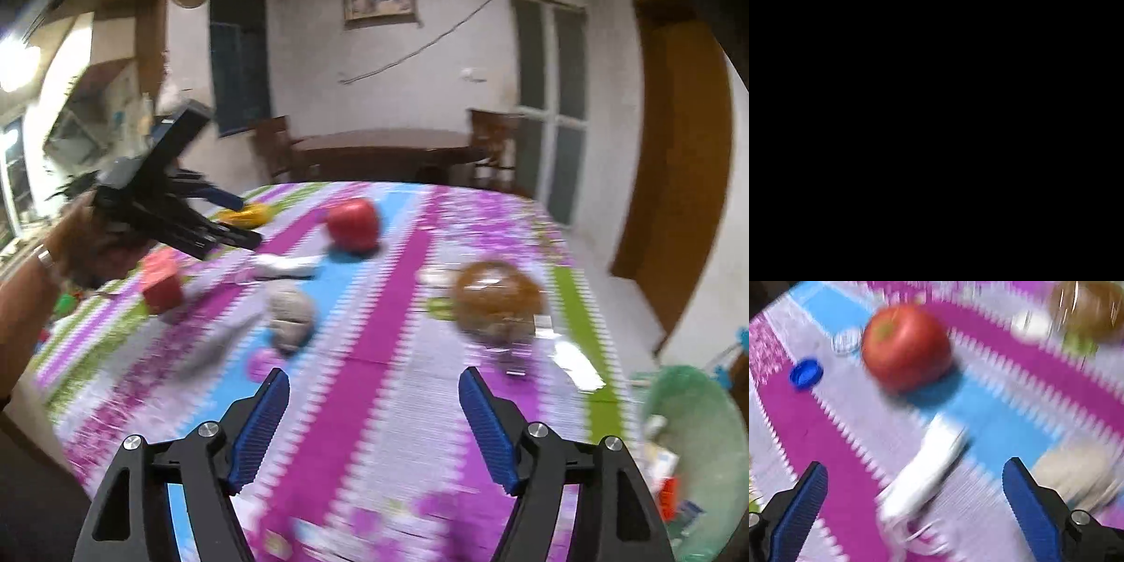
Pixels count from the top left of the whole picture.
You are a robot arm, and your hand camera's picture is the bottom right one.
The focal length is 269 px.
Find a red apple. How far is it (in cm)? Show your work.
Pixel: (907, 346)
Edge pixels: (861, 361), (948, 332)
Span in the image = √((948 - 861)² + (361 - 332)²) = 92 px
Physical span ≈ 7.6 cm
Distance = focal length · physical span / span in the image = 269 · 7.6 / 92 = 22.2 cm
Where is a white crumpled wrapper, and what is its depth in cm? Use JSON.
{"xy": [927, 471], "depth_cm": 18.0}
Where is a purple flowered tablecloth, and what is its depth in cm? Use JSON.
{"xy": [1111, 392], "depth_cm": 19.6}
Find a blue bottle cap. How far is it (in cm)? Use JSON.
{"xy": [806, 373], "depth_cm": 28.8}
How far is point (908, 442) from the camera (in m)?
0.218
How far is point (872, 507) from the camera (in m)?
0.192
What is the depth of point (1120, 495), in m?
0.148
